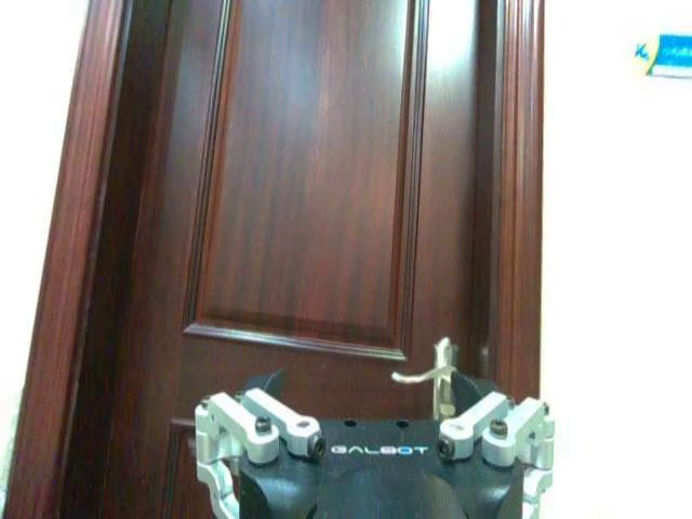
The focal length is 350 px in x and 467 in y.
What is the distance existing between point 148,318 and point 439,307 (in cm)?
57.1

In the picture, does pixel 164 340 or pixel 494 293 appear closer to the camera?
pixel 494 293

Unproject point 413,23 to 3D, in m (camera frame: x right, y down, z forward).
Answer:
(0.134, -0.387, 0.757)

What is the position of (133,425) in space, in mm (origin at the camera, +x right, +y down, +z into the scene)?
(-416, 232, 674)

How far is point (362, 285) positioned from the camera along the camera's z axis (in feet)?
2.296

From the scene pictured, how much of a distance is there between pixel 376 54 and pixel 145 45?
466mm

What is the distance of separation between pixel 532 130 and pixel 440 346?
330mm

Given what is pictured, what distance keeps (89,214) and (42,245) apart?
0.162 m

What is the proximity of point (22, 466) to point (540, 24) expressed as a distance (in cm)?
100.9

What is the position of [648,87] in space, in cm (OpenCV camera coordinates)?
(52.2, -23.3, 62.1)

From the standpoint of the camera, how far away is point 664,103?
0.617m

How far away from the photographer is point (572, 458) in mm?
564

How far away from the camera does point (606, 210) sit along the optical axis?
1.972ft

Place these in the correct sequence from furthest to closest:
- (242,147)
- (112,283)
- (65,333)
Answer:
(242,147) → (112,283) → (65,333)

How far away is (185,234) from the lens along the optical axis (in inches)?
28.02

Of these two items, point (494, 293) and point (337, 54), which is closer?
point (494, 293)

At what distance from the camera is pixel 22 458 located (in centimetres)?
54.7

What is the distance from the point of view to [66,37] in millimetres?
709

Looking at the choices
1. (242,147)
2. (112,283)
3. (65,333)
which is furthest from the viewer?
(242,147)

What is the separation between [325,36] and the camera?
759 millimetres

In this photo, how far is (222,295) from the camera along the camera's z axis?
2.295 feet

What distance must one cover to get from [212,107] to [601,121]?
0.744 metres

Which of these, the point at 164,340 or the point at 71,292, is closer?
the point at 71,292
